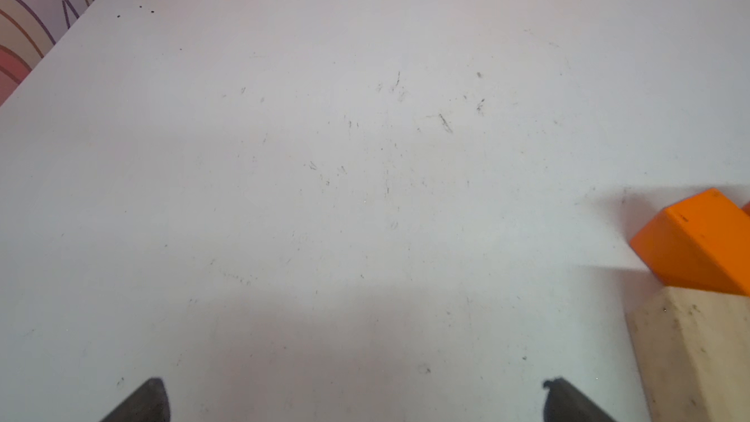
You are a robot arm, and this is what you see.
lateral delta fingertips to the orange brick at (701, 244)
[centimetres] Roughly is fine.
From here, 14cm right.

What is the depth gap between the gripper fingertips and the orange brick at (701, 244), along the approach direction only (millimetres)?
About 60mm along the axis.

